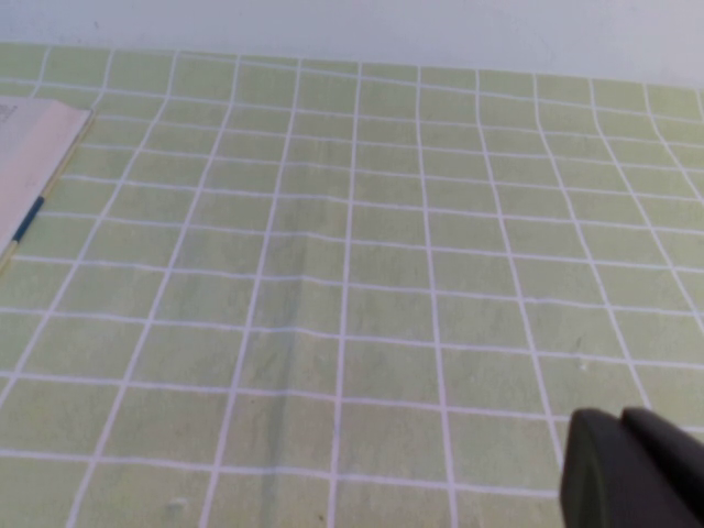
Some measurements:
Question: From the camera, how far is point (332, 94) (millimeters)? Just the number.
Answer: 536

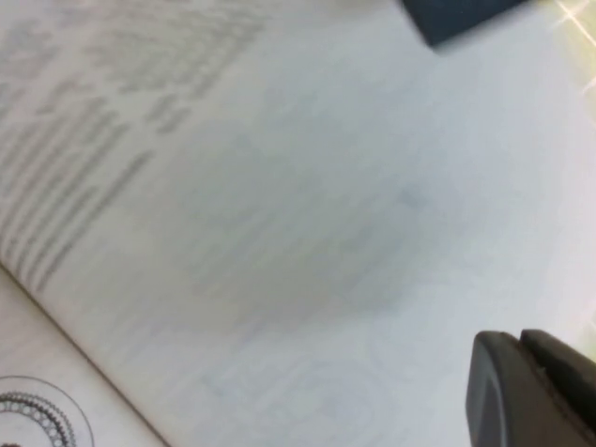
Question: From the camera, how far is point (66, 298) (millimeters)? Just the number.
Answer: 206

